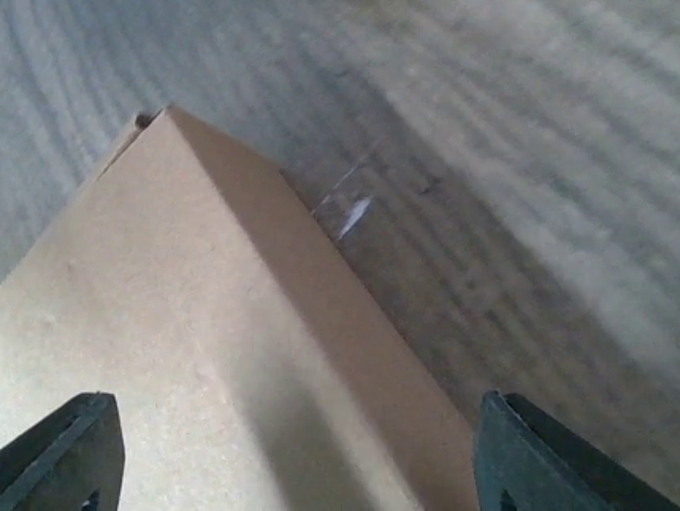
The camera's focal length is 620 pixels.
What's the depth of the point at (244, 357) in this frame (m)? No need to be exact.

Approximately 0.11 meters.

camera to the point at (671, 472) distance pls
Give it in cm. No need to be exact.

That's 13 centimeters.

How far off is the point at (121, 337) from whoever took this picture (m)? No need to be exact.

I'd say 0.13 meters.

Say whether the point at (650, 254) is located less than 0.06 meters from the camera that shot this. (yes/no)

no

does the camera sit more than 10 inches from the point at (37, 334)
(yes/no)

no

